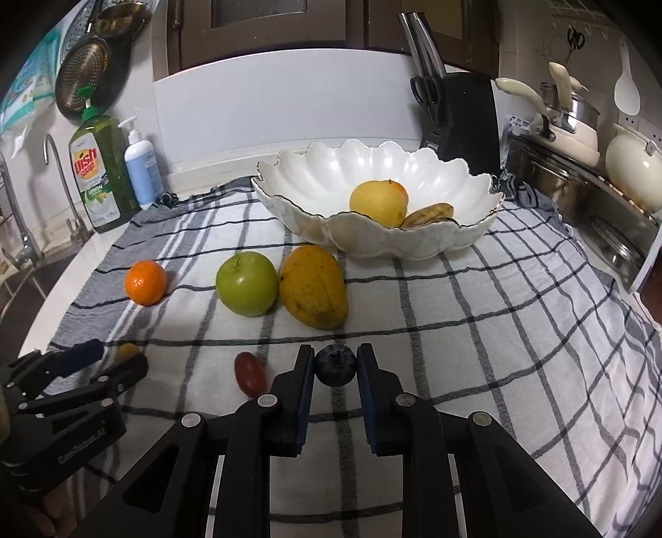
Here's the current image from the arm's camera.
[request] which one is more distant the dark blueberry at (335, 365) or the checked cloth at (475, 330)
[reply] The checked cloth
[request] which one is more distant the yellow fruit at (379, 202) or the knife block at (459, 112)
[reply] The knife block
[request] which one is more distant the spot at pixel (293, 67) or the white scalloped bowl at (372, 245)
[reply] The spot at pixel (293, 67)
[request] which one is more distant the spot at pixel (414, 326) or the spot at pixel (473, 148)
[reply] The spot at pixel (473, 148)
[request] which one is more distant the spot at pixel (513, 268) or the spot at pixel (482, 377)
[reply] The spot at pixel (513, 268)
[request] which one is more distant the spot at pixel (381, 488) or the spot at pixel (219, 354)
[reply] The spot at pixel (219, 354)
